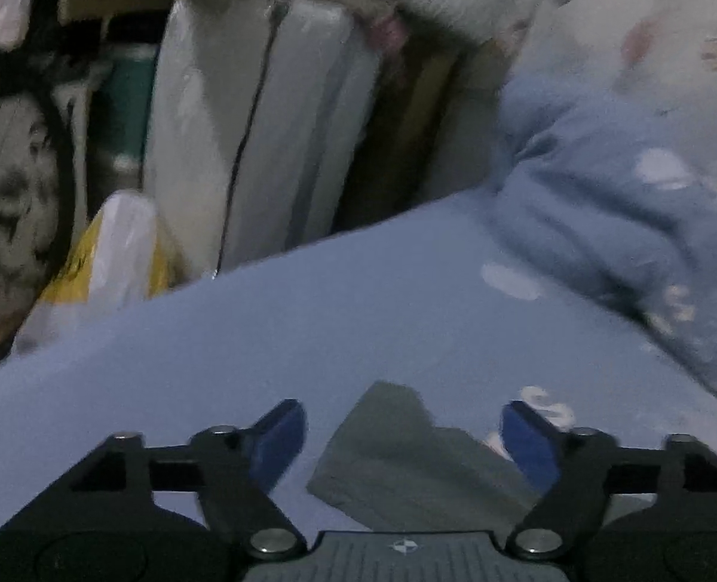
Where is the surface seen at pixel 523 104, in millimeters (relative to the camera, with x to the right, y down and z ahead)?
(296, -347, 734)

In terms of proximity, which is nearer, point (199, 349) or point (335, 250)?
point (199, 349)

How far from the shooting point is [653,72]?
0.852m

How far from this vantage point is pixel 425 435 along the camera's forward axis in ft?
1.006

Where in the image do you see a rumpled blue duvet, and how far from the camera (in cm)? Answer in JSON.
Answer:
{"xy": [662, 255], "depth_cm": 52.5}

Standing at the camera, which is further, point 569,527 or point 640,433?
point 640,433

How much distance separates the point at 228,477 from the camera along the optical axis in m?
0.079

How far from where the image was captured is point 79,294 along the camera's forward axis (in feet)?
2.359

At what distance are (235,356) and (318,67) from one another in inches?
22.18

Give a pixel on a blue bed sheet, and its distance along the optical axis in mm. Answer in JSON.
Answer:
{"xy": [274, 326], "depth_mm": 372}

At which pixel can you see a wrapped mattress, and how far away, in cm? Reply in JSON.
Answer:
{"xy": [250, 135], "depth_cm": 68.6}

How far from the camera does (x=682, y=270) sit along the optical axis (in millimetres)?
509

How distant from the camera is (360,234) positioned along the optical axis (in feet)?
1.882

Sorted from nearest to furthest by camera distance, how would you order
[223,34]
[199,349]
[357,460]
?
1. [357,460]
2. [199,349]
3. [223,34]

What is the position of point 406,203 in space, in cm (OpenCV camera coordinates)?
(12.4, -23.2, 117.4)

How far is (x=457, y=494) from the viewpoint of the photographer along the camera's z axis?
268 millimetres

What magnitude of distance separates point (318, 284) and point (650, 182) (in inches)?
19.83

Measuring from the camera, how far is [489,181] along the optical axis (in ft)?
3.172

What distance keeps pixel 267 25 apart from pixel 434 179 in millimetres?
694

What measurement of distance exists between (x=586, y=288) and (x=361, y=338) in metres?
0.395
